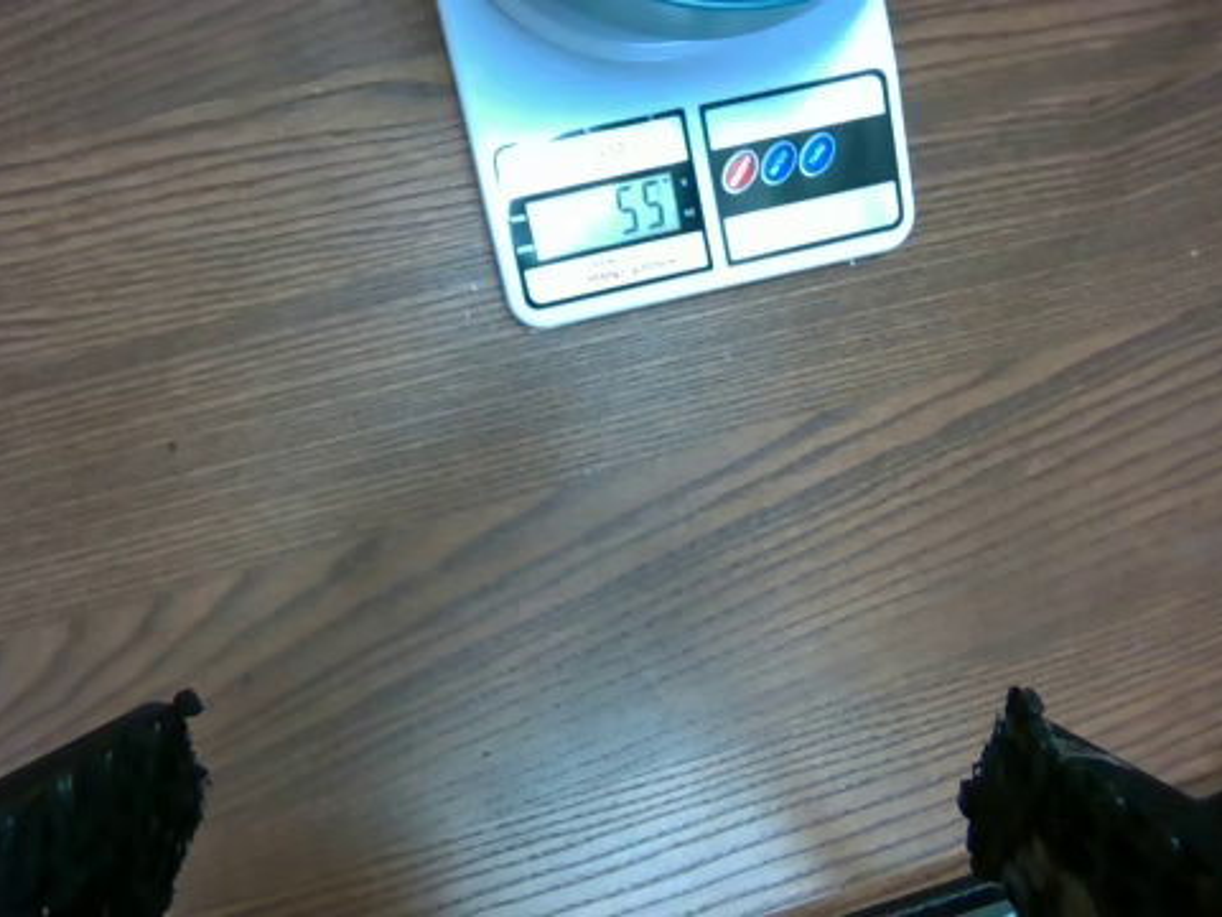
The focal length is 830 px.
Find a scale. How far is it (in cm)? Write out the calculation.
Pixel: (693, 169)
Edges: (478, 168), (897, 73)
Apparent span = √((897 − 478)² + (168 − 73)²) = 430 px
True span ≈ 15.2 cm
Distance from the camera = focal length × true span ÷ apparent span = 830 × 15.2 ÷ 430 = 29.3 cm
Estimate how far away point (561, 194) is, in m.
0.29
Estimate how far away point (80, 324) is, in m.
0.29
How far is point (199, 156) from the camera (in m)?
0.29
